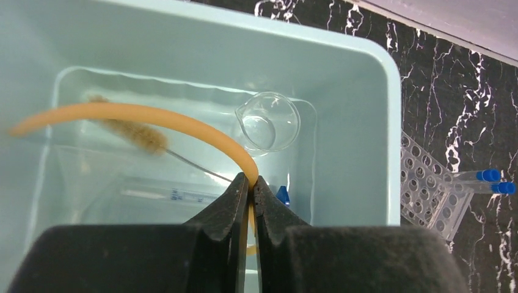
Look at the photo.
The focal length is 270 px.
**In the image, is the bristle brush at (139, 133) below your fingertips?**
no

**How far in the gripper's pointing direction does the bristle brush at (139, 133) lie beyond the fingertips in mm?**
about 105mm

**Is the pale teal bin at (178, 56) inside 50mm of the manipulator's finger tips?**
no

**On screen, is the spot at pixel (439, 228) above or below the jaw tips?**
below

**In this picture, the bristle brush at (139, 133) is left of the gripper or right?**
left

